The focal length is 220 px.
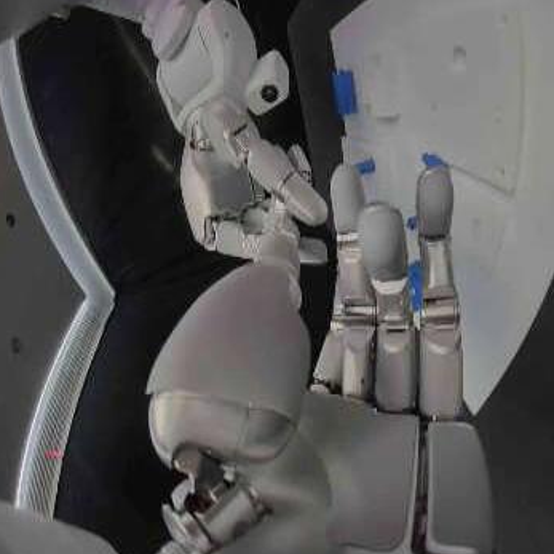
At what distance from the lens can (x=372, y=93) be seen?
0.217 meters

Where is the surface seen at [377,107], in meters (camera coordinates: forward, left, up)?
(0.210, -0.117, 0.164)

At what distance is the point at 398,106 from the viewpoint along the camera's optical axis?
0.191 m

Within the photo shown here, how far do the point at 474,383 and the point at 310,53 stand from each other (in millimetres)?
601

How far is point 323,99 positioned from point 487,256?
0.452 metres

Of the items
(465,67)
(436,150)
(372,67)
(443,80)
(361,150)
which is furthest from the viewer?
(361,150)

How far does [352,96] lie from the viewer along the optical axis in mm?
273

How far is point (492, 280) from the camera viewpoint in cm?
13.2

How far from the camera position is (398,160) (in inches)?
9.01

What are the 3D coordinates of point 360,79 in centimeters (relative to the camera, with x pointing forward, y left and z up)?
(24.4, -11.4, 22.9)

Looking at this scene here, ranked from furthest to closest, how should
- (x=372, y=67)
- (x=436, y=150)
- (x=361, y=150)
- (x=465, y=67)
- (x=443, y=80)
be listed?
1. (x=361, y=150)
2. (x=372, y=67)
3. (x=436, y=150)
4. (x=443, y=80)
5. (x=465, y=67)

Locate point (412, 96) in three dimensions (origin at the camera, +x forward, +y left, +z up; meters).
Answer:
(0.163, -0.136, 0.150)

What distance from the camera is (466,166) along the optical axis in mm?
126

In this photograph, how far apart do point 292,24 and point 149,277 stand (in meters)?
1.828

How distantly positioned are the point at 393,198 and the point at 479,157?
6.23 inches

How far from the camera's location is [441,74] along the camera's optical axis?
11.6 centimetres

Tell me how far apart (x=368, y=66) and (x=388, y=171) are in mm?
120

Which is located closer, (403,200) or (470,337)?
(470,337)

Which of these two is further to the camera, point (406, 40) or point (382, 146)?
point (382, 146)

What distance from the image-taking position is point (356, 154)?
33.5 centimetres

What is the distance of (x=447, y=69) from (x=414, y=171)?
10.7 cm

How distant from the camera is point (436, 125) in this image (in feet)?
0.478

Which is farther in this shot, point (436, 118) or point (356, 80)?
point (356, 80)
